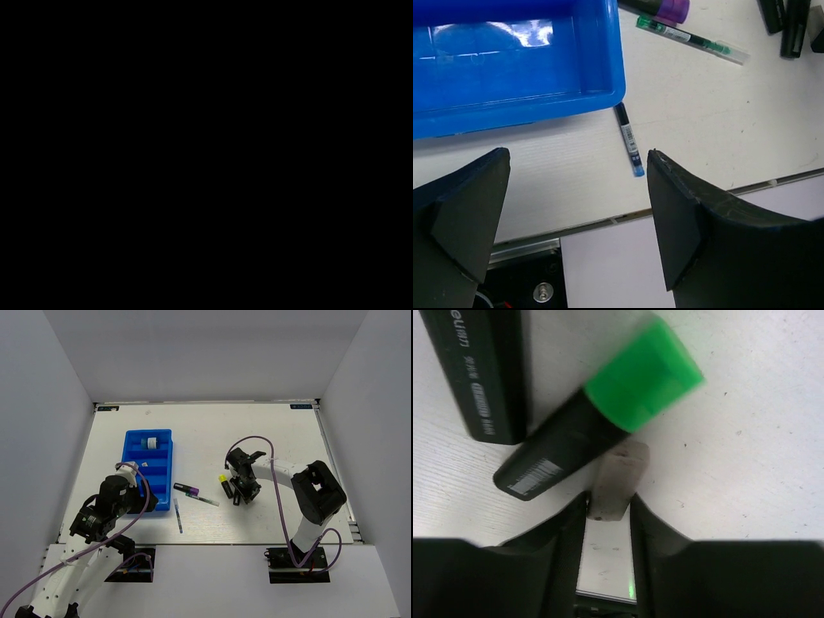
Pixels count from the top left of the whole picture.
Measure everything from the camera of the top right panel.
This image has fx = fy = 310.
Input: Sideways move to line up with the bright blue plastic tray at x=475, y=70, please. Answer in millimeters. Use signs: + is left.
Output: 93
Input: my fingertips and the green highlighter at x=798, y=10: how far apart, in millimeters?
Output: 354
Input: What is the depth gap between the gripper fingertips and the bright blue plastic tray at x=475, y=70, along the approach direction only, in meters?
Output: 0.122
